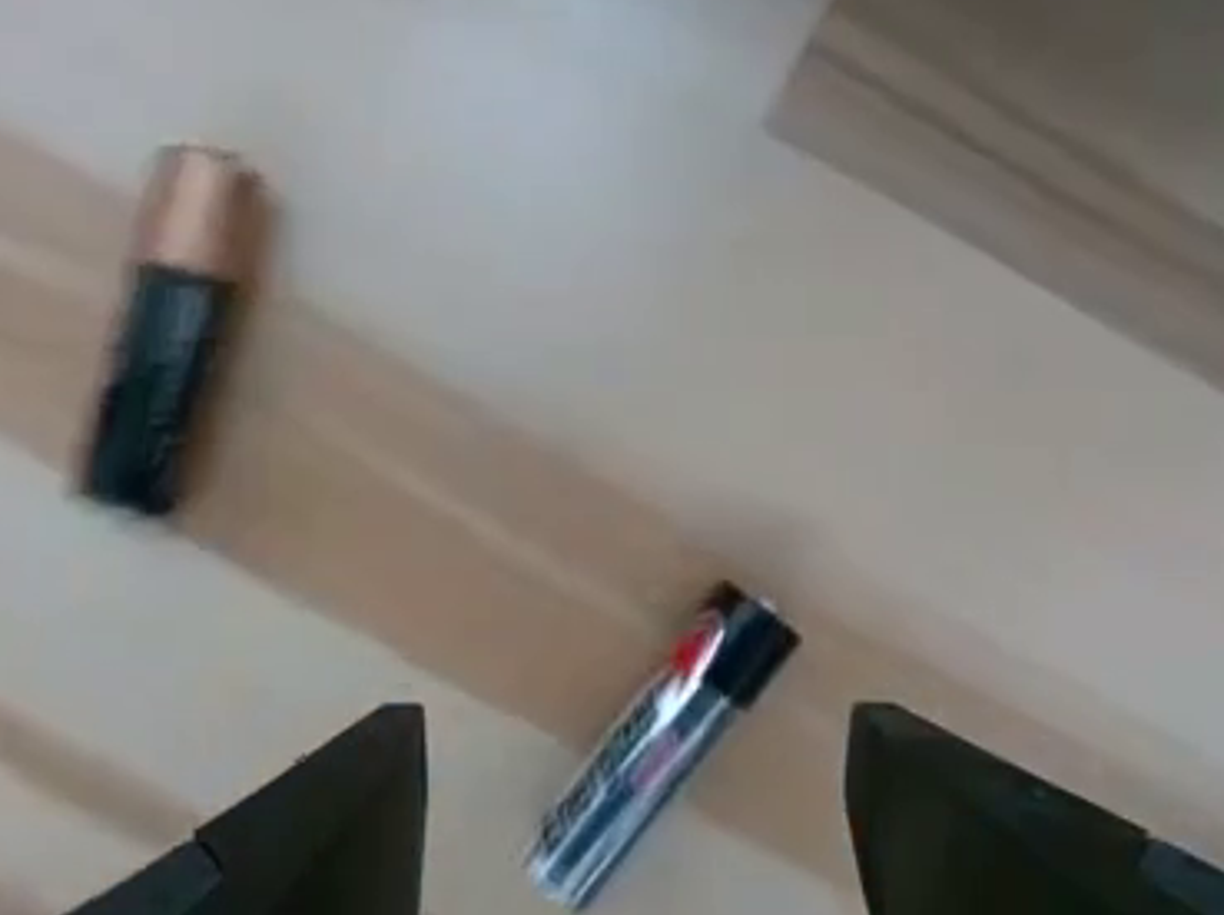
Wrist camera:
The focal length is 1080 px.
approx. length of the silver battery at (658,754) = 5 centimeters
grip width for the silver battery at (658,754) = 1 centimeter
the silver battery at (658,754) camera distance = 14 centimeters
